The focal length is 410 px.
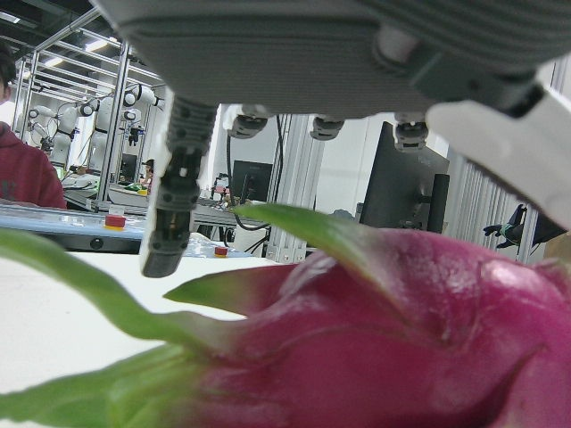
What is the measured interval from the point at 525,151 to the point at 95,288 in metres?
0.101

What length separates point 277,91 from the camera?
0.095m

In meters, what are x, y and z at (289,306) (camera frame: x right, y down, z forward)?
(0.001, 0.031, 0.134)

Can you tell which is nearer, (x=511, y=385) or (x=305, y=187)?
(x=511, y=385)

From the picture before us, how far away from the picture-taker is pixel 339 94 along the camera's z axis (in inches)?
3.71

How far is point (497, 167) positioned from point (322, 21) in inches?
1.84

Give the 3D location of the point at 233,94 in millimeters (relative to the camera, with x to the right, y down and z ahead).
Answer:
(-12, -28, 96)

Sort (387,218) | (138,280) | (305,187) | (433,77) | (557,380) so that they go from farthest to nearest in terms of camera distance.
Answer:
(387,218) → (305,187) → (138,280) → (557,380) → (433,77)

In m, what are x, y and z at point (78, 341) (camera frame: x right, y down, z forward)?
(-0.128, 0.080, 0.253)

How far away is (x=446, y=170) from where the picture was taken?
1.355m

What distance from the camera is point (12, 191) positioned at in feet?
3.978

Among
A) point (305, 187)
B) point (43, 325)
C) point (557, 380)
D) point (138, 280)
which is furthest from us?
point (305, 187)

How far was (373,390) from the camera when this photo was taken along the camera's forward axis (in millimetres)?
119

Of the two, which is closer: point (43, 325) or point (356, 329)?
point (356, 329)

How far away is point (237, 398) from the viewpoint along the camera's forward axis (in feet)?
0.399

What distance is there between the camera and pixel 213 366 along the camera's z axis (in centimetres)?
12.5

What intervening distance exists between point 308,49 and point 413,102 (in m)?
0.030

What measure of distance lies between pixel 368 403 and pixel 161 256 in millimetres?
74

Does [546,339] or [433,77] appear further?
[546,339]

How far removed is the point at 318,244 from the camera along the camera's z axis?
121 mm

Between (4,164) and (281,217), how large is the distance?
138.8 cm

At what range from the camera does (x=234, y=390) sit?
4.82 inches
